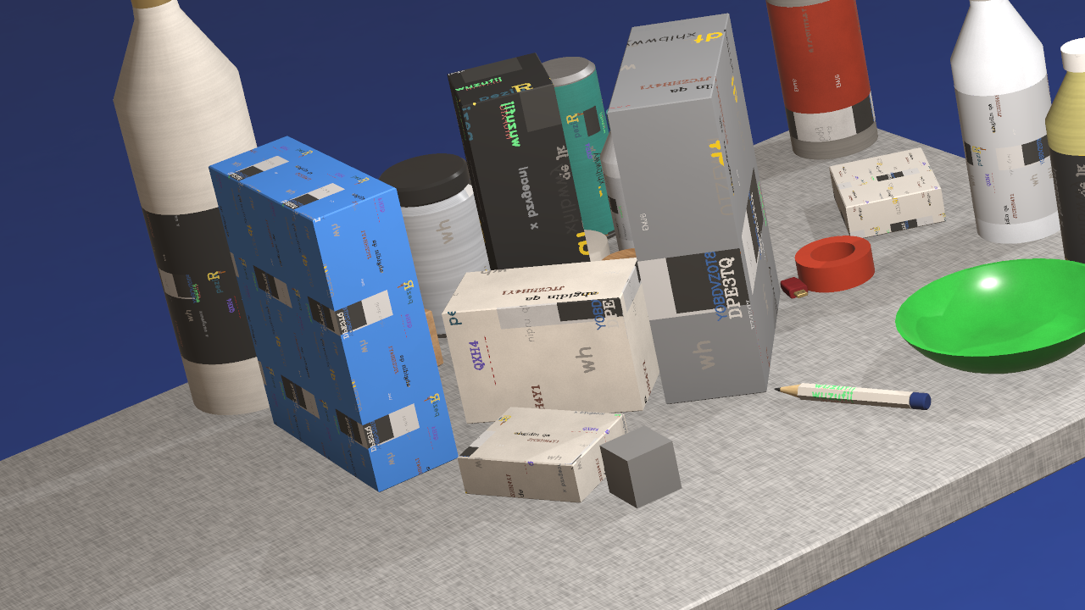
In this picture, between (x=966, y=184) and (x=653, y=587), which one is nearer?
(x=653, y=587)

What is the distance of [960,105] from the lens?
229.5 centimetres

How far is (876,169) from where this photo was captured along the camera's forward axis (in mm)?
2418

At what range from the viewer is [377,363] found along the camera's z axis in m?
2.125

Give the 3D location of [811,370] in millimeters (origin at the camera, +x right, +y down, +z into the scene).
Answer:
(179, 44, 2191)

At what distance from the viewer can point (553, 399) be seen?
2.197 m

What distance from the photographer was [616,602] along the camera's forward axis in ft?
6.406

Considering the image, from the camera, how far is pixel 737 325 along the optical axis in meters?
2.156

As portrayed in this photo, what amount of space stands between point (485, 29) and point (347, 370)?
10.048 ft

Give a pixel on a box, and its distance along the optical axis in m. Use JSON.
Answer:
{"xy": [540, 454], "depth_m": 2.092}

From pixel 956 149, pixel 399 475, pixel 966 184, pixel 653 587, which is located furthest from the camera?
pixel 956 149

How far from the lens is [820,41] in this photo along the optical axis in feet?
8.169

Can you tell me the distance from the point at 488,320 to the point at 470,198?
0.567ft

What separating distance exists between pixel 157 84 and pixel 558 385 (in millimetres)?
339

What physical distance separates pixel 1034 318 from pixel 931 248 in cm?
16.4

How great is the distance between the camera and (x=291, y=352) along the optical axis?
219.7 cm

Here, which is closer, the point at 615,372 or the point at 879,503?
the point at 879,503

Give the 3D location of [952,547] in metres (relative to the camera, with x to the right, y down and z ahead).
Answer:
(0.416, 0.247, 3.335)

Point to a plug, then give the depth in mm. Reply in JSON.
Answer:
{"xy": [794, 287], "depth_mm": 2303}
